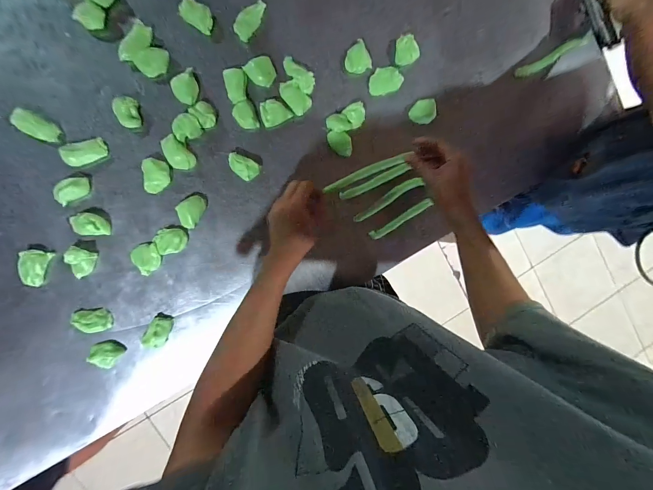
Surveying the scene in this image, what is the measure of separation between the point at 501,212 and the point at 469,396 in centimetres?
63.5

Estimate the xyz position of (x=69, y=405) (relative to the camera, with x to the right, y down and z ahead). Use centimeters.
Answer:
(-43.5, 27.2, 49.1)

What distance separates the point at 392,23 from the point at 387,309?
512 millimetres

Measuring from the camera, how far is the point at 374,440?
0.723 feet

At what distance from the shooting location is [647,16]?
0.45 m

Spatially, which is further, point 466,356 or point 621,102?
point 621,102

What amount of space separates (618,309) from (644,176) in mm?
1563

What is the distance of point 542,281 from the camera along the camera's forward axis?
1551 mm

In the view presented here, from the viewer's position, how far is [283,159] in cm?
52.7

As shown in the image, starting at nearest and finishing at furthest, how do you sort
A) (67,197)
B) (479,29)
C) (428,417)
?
(428,417)
(67,197)
(479,29)

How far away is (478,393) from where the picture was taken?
0.790 ft

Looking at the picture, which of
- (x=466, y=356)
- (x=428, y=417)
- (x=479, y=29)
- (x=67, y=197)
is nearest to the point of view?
(x=428, y=417)

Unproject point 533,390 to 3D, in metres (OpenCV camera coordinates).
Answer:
(0.163, 0.114, 0.228)

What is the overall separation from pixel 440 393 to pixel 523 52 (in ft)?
2.12

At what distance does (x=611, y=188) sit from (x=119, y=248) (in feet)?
2.90

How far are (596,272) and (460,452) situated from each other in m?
1.83

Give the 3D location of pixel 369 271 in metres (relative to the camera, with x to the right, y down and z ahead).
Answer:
(0.083, 0.052, 0.557)

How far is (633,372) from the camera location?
226mm

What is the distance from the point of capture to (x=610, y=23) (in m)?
0.56

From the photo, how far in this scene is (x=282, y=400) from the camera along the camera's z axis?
12.52 inches

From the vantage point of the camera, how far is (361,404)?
25.2 cm

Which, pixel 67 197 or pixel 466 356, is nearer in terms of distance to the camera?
pixel 466 356
